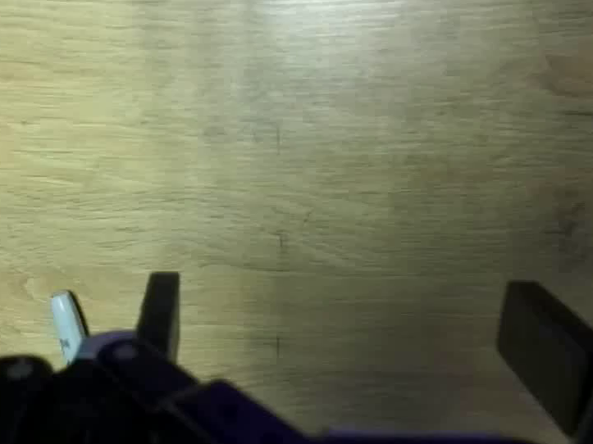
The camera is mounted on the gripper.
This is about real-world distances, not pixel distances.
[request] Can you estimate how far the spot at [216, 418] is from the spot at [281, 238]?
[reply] Roughly 23.8 centimeters
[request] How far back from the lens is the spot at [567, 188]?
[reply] Roughly 31.1 centimeters
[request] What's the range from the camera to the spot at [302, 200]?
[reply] Roughly 31.9 centimeters
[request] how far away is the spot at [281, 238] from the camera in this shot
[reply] Roughly 32.5 centimeters
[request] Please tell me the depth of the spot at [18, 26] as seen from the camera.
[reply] Roughly 30.1 centimeters
